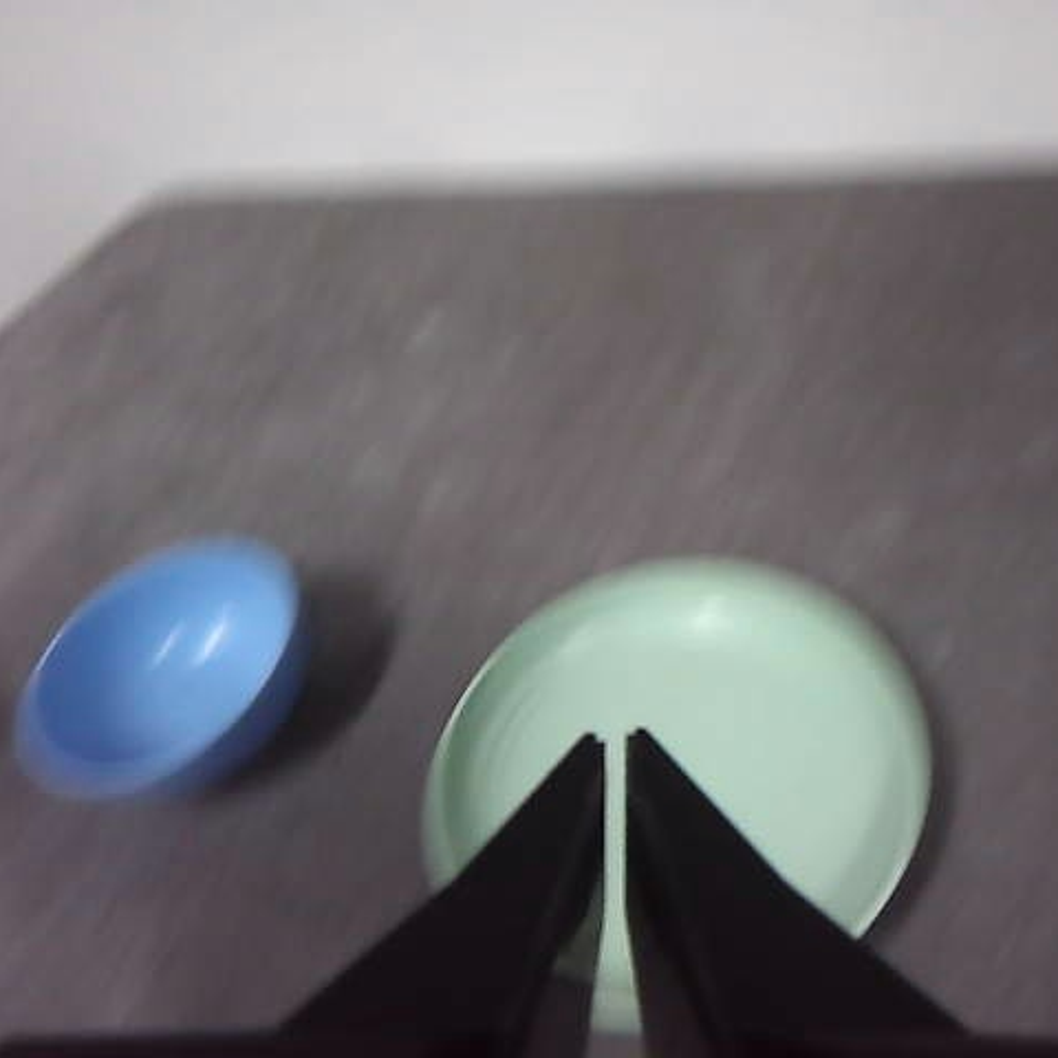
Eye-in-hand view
distance from the blue bowl seen at (166, 666) to the green plate seen at (748, 708) is roughly 30.4 cm
The width of the blue bowl is 13.2 cm.
From the camera's viewpoint, the farther of the blue bowl and the green plate is the blue bowl.
